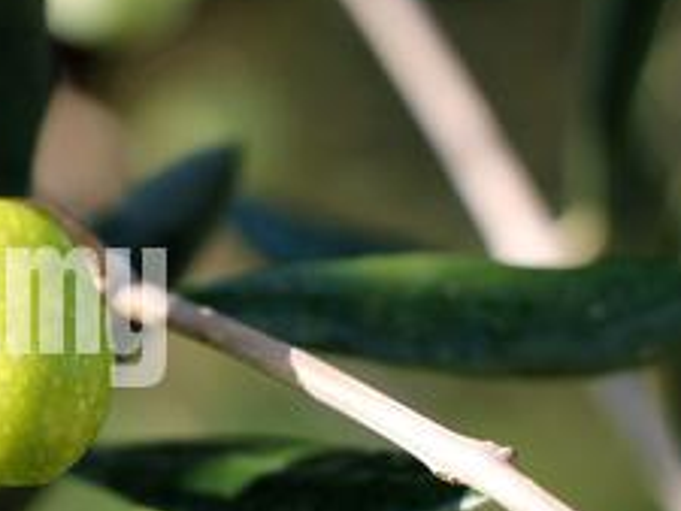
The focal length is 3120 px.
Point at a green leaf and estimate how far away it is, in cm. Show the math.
Location: (276, 488)
Edges: (77, 470), (473, 503)
Span in pixels = √((473 − 77)² + (503 − 470)²) = 397 px
True span ≈ 3.4 cm
Depth = focal length × true span ÷ span in pixels = 3120 × 3.4 ÷ 397 = 26.7 cm
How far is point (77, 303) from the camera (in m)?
0.233
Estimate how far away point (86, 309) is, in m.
0.233
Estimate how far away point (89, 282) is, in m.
0.234
